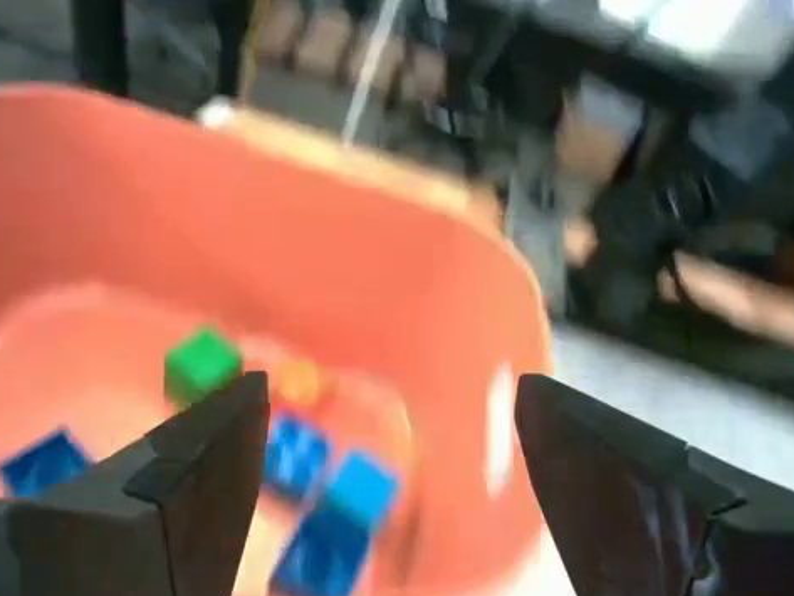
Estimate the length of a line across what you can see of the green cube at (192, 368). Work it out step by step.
Actual span ≈ 4.1 cm
Endpoints: (165, 386), (235, 342)
Span in the image = √((235 − 165)² + (386 − 342)²) = 83 px
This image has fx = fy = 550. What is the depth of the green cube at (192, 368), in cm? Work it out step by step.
Depth = focal length × actual span / span in the image = 550 × 4.1 / 83 = 27.2 cm
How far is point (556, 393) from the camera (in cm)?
9.3
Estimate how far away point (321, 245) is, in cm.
27.9
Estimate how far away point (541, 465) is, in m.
0.094
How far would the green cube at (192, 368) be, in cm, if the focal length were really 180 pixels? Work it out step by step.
Depth = focal length × actual span / span in the image = 180 × 4.1 / 83 = 8.9 cm
